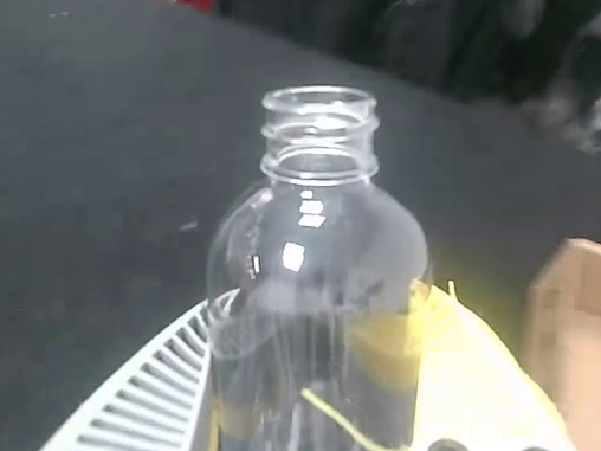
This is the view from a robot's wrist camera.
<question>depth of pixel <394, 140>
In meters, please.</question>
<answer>0.445</answer>
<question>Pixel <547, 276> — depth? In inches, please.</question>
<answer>13.7</answer>
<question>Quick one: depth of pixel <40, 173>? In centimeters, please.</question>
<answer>37.2</answer>
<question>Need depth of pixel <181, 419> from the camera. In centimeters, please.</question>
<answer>8.9</answer>
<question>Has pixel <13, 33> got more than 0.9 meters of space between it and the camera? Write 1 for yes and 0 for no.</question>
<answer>0</answer>
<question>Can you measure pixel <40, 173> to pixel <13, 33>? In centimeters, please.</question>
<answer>17.5</answer>
